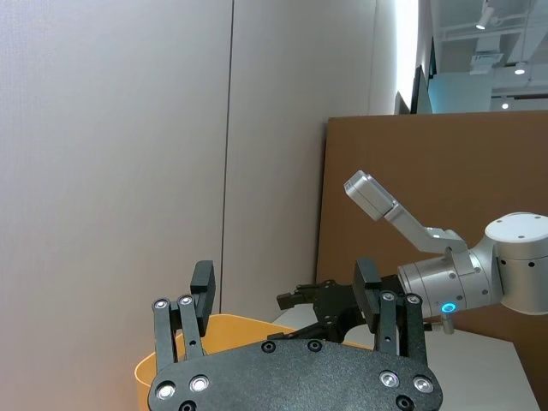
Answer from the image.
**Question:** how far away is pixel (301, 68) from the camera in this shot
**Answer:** 78.7 centimeters

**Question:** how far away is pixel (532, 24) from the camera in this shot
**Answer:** 358.9 centimeters

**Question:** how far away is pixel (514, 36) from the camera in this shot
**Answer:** 382.7 centimeters

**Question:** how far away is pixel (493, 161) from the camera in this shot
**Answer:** 73.9 centimeters

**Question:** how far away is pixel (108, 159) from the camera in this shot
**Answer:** 37.0 centimeters

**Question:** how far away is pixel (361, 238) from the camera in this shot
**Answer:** 90.1 centimeters

